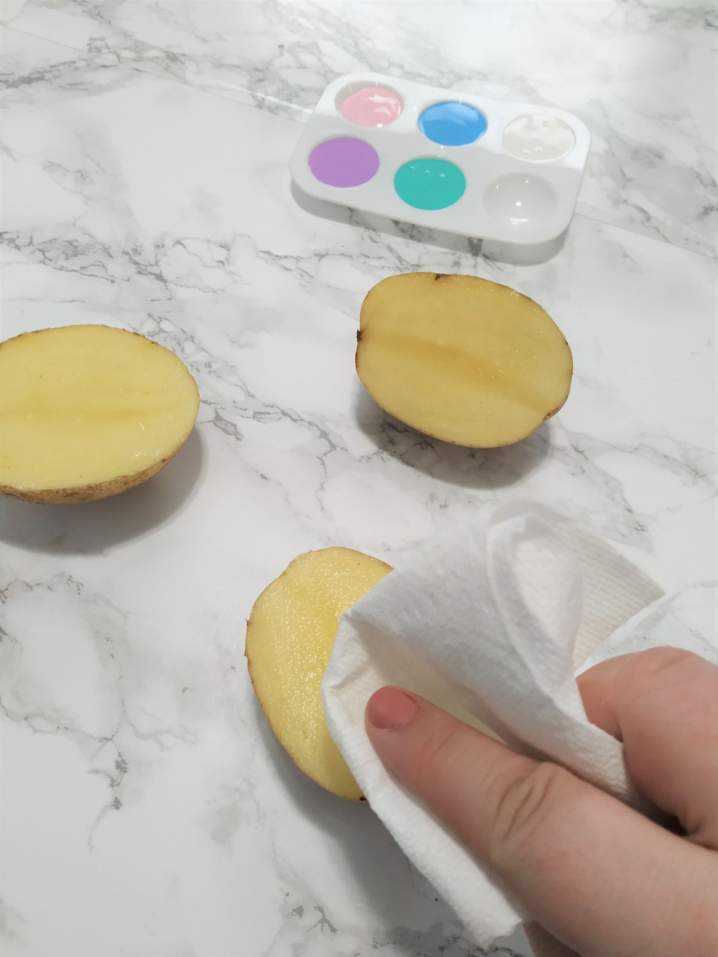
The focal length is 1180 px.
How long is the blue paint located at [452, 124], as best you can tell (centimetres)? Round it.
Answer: 3 centimeters
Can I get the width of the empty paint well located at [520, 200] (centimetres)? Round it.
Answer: 3 centimeters
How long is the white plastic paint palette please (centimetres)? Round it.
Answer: 12 centimeters
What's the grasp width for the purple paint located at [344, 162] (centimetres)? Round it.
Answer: 3 centimeters
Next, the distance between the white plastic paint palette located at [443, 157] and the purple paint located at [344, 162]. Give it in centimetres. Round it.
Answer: 4 centimeters
